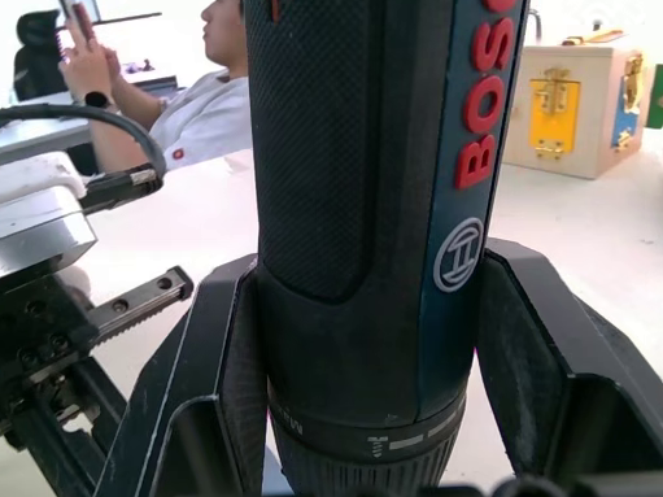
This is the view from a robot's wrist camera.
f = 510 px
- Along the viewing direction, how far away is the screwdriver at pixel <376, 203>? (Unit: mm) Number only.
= 66
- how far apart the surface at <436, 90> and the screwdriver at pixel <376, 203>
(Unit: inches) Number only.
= 0.6
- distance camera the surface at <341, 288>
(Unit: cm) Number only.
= 7.3
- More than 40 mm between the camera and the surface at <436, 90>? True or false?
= true
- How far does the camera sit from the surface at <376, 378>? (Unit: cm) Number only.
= 8.0
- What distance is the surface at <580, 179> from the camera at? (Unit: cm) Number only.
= 52.9
